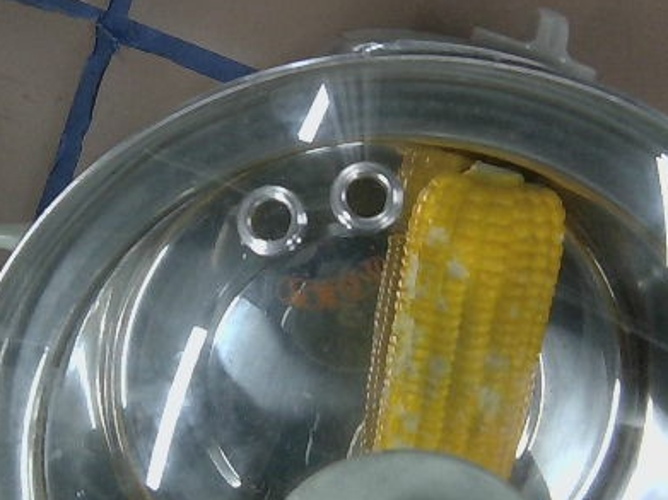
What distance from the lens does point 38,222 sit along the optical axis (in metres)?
0.19

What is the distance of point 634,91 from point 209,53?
173 millimetres

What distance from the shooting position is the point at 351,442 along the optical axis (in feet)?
1.07

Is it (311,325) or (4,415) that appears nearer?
(4,415)

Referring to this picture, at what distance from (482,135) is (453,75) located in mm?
19

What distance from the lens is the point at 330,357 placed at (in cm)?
32.0

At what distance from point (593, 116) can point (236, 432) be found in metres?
0.19

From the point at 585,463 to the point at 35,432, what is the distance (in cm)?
20.2

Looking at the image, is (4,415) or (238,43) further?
(238,43)

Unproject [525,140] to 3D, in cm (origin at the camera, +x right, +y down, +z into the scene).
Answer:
(4.9, -2.8, 21.0)

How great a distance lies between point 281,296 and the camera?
1.018 feet

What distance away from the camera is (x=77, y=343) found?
0.23 meters

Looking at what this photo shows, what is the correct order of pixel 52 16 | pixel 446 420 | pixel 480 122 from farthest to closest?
pixel 52 16, pixel 446 420, pixel 480 122

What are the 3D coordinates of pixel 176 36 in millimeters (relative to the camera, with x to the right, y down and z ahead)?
(-64, -87, 322)

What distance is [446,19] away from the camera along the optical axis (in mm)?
324

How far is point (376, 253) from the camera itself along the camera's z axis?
0.31m

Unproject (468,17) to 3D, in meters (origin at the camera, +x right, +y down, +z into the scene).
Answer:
(0.053, -0.093, 0.325)

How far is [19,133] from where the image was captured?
12.89 inches

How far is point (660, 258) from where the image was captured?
0.23 m

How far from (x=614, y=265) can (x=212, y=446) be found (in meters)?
0.17

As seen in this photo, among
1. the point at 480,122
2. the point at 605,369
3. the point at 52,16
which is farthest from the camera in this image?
the point at 52,16

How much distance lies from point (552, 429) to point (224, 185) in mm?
173

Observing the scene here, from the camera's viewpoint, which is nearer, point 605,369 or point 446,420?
point 446,420
